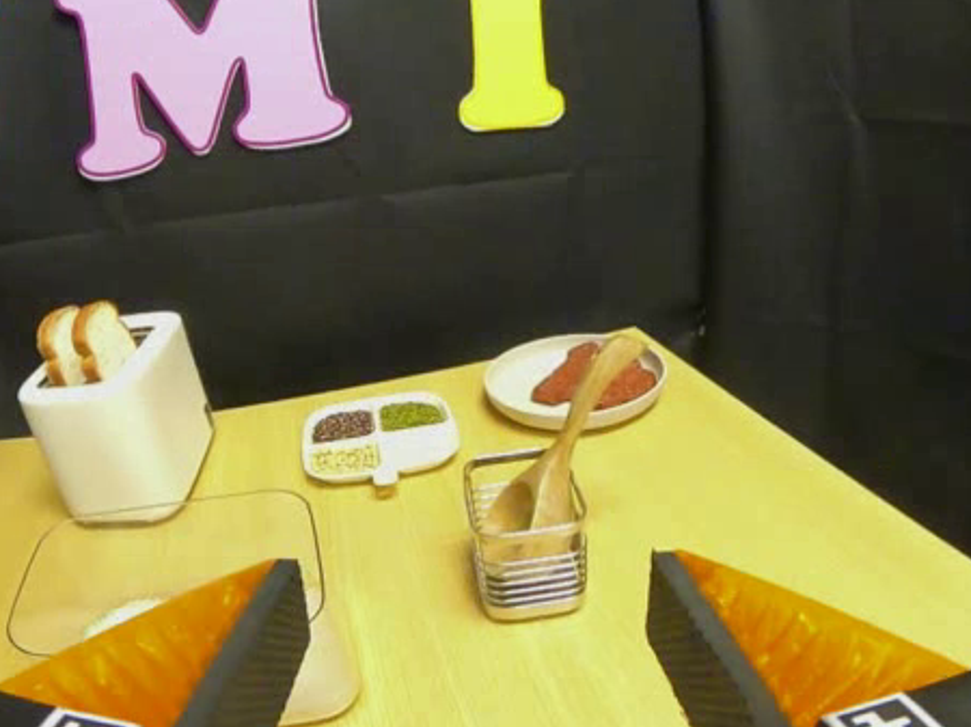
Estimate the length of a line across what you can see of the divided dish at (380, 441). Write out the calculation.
Real span ≈ 17.0 cm
Opposite edges: (303, 451), (457, 431)
Apparent span = √((457 − 303)² + (451 − 431)²) = 155 px
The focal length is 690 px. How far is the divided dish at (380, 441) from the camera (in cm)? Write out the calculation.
Depth = focal length × real span ÷ apparent span = 690 × 17.0 ÷ 155 = 75.7 cm
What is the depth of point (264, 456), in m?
0.727
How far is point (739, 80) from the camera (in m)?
1.050
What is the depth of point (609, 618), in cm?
42.9
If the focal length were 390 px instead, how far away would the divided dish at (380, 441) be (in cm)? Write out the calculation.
Depth = focal length × real span ÷ apparent span = 390 × 17.0 ÷ 155 = 42.8 cm
